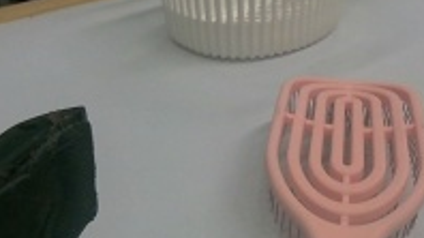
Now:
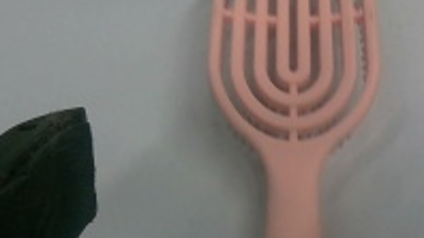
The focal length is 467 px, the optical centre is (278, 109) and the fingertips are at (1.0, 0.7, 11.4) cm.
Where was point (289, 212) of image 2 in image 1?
out of view
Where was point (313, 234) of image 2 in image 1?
out of view
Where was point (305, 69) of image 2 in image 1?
[358, 165]
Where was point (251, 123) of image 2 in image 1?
[303, 204]
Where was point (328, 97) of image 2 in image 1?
[380, 190]
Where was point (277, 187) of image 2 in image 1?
out of view
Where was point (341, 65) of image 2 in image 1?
[393, 165]
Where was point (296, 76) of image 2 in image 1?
[349, 168]
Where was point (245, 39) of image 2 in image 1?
[303, 138]
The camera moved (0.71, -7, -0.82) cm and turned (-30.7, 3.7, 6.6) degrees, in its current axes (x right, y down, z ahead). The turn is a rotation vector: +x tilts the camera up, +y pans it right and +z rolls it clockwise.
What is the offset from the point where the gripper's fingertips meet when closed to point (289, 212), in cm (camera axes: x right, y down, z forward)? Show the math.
Same point in image 1: out of view, so can't triangulate
Depth ~ 17.7 cm
Right of the camera = (x - centre x) * depth / focal length = (289 - 278) * 17.7 / 467 = 0.4 cm
Down from the camera = (y - centre y) * depth / focal length = (212 - 109) * 17.7 / 467 = 3.9 cm
From the fingertips = (right, down, depth) - fingertips = (0.4, 3.9, 17.7) - (1.0, 0.7, 11.4) = (-0.6, 3.2, 6.3) cm
Between the fingers? no
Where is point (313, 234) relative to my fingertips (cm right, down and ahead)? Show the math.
Same point in image 1: out of view, so can't triangulate
Depth ~ 17.3 cm
Right of the camera = (x - centre x) * depth / focal length = (313 - 278) * 17.3 / 467 = 1.3 cm
Down from the camera = (y - centre y) * depth / focal length = (234 - 109) * 17.3 / 467 = 4.6 cm
From the fingertips = (right, down, depth) - fingertips = (1.3, 4.6, 17.3) - (1.0, 0.7, 11.4) = (0.3, 3.9, 5.9) cm
Between the fingers? no
